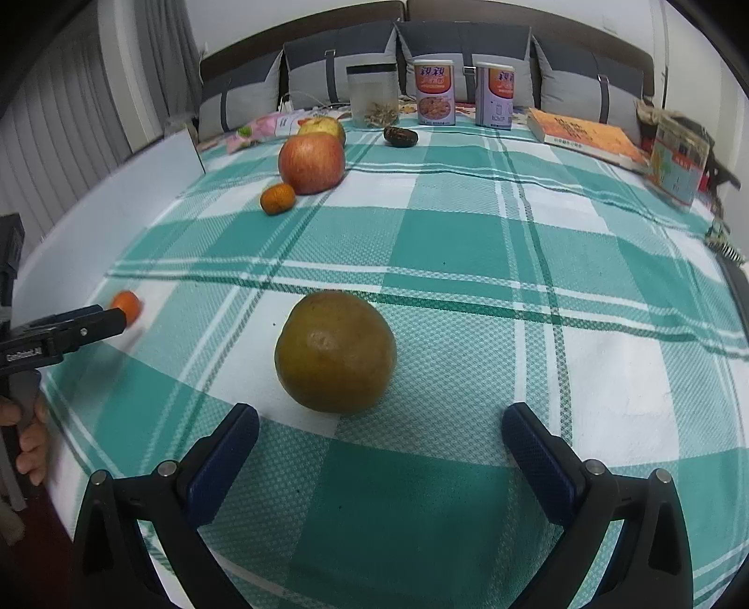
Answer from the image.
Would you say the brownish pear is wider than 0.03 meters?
Yes.
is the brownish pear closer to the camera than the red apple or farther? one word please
Closer.
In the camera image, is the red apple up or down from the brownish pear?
Up.
